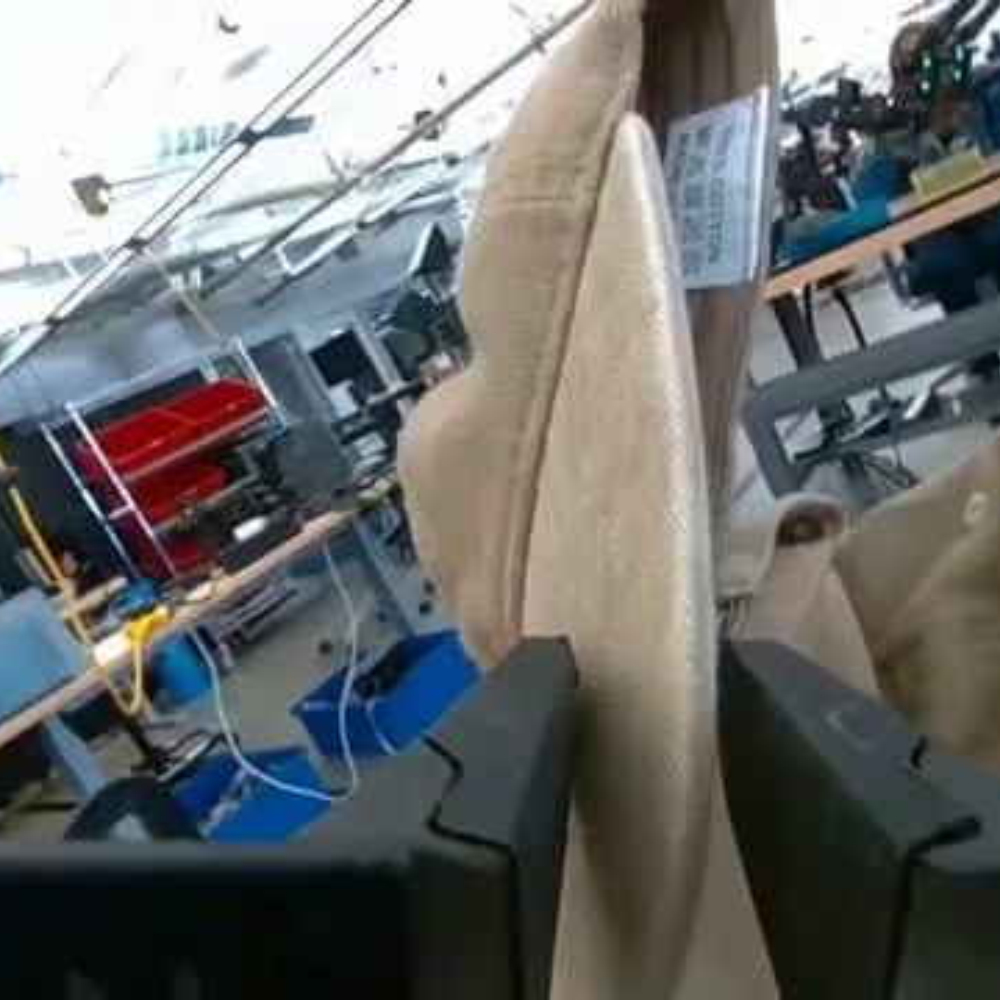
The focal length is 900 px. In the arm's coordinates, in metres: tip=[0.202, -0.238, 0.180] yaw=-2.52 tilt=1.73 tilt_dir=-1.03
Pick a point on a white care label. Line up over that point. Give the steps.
White care label: at (715, 148)
Where the gripper would land: (641, 661)
Offset right in the picture ≈ 0.039 m
Offset up in the picture ≈ 0.026 m
Picture right, in the arm's axes = (cos(yaw), sin(yaw)) = (cos(-2.52), sin(-2.52)) = (-0.813, -0.582)
Picture up, in the arm's axes = (-sin(yaw), cos(yaw)) = (0.582, -0.813)
Move = offset right × picture right + offset up × picture up = 0.039 × (-0.813, -0.582) + 0.026 × (0.582, -0.813) = (-0.017, -0.044) m
Target = tip + move = (0.202, -0.238) + (-0.017, -0.044) = (0.185, -0.282) m
Length of the move = √((-0.017)² + (-0.044)²) = 0.047 m
Lined up before moving (within 0.02 m)? 0.047 ≥ 0.02, so no
